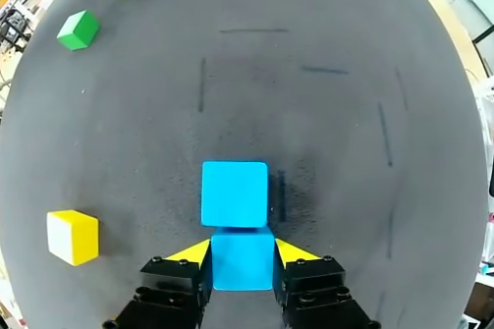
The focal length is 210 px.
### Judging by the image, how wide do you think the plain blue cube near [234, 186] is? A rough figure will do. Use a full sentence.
The width of the plain blue cube near [234, 186] is 1 inch.

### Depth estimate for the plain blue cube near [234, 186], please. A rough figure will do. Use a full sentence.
The plain blue cube near [234, 186] lies at roughly 4 inches from the camera.

